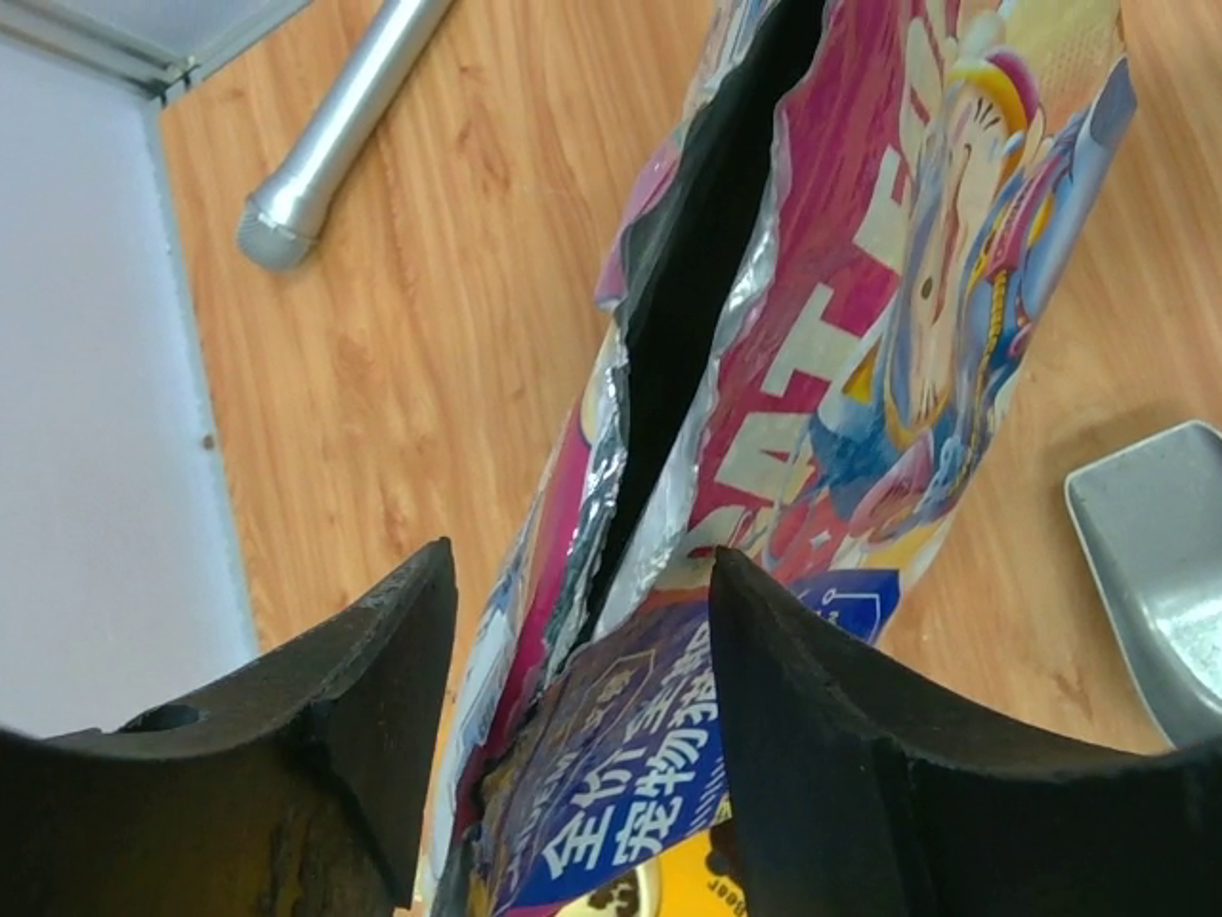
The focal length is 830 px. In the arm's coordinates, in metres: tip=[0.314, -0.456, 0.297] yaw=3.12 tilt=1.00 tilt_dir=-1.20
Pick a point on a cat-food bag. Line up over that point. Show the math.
Cat-food bag: at (863, 195)
Spot straight below the gripper: (884, 506)
Gap right in the picture ≈ 0.047 m, ignoring height (the point only appears left of the landing spot because of the viewpoint)
Gap up in the picture ≈ 0.063 m
Picture right, in the arm's axes = (cos(yaw), sin(yaw)) = (cos(3.12), sin(3.12)) = (-1.000, 0.022)
Picture up, in the arm's axes = (-sin(yaw), cos(yaw)) = (-0.022, -1.000)
Move = gap right · picture right + gap up · picture up = 0.047 · (-1.000, 0.022) + 0.063 · (-0.022, -1.000) = (-0.048, -0.062) m
Goal = tip + move = (0.314, -0.456) + (-0.048, -0.062) = (0.266, -0.518) m
Distance to move = √((-0.048)² + (-0.062)²) = 0.078 m
Lined up to begin with (within 0.02 m)? 0.078 ≥ 0.02, so no
